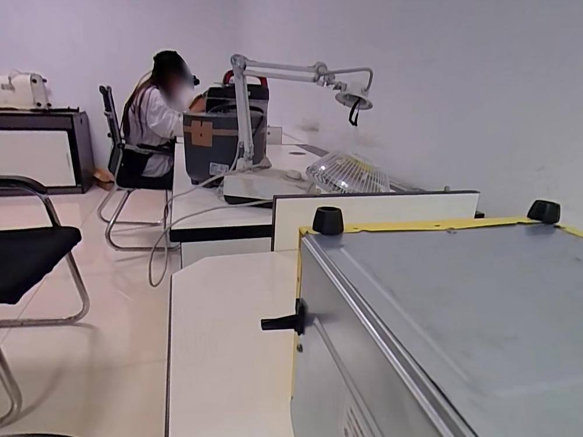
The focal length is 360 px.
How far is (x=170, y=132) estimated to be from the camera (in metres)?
2.14

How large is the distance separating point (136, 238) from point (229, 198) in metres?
2.02

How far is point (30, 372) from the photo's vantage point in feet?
4.70

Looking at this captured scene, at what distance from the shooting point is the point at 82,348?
1515mm

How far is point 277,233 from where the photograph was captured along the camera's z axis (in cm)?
58.9

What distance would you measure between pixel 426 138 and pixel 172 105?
1789mm

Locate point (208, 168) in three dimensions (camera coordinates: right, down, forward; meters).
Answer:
(-0.218, -0.131, 0.944)

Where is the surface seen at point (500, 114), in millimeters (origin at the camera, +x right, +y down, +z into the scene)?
(652, -324, 1121)

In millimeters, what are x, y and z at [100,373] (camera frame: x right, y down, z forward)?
(-747, 606, 1407)

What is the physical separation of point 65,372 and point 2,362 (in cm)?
40.0

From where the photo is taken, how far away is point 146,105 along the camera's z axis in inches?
85.05

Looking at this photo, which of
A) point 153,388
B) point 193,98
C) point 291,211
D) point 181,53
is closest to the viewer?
point 291,211

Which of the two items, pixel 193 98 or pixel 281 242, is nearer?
pixel 281 242

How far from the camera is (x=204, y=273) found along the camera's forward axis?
499 millimetres

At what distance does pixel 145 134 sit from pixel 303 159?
1185 mm

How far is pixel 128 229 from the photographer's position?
2703mm

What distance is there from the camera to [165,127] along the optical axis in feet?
7.03

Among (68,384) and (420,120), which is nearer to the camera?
(420,120)

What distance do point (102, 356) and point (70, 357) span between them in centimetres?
14.1

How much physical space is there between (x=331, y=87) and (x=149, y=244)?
6.624ft

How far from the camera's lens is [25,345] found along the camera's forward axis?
59.97 inches

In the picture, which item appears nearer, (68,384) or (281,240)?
(281,240)

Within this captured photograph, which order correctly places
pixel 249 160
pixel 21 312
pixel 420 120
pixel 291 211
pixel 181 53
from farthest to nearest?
1. pixel 181 53
2. pixel 21 312
3. pixel 420 120
4. pixel 249 160
5. pixel 291 211
